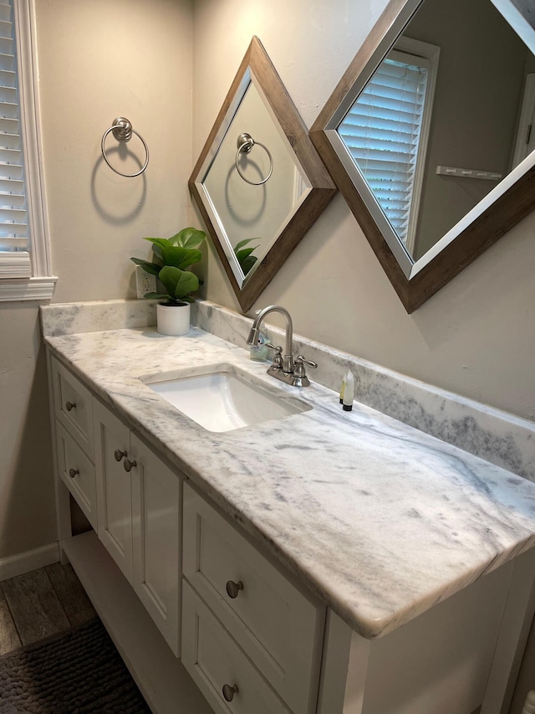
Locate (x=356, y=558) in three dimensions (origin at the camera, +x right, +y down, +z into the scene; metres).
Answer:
(0.13, 0.29, 0.76)

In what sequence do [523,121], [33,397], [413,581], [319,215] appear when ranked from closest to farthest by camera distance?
[413,581] → [523,121] → [319,215] → [33,397]

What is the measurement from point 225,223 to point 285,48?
1.90 ft

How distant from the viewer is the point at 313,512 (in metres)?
0.88

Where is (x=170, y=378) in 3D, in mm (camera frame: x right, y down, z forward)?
(-282, 64, 1558)

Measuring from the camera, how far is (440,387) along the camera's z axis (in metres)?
1.21

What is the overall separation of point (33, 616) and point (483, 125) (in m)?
1.94

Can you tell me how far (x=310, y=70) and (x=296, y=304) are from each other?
638 mm

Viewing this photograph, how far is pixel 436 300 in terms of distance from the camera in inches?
46.8

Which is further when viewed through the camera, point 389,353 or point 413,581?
point 389,353

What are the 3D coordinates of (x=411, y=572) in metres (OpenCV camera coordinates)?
(0.20, 0.30, 0.74)

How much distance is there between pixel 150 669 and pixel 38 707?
32 centimetres

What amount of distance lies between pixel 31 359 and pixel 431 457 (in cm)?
139

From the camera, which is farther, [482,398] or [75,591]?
[75,591]

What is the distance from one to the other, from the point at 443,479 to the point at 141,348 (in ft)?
3.54

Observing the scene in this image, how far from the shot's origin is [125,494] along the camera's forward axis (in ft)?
4.58

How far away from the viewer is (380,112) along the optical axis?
4.12ft

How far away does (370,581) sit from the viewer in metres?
0.72

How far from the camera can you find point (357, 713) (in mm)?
774

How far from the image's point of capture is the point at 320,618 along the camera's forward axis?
2.47ft

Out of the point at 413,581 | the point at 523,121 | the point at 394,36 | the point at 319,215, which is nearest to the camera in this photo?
the point at 413,581

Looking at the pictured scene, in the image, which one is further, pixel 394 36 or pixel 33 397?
pixel 33 397

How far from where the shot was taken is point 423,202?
118 cm
